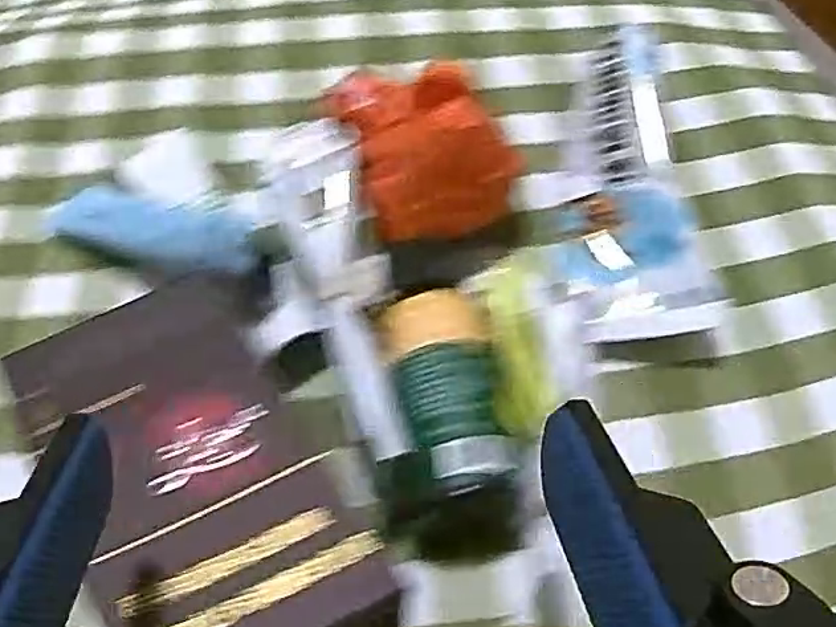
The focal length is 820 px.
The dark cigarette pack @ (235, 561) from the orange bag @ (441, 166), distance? 10.7 centimetres.
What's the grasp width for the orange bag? 3.7 centimetres.
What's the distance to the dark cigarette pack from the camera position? 13.4 centimetres.
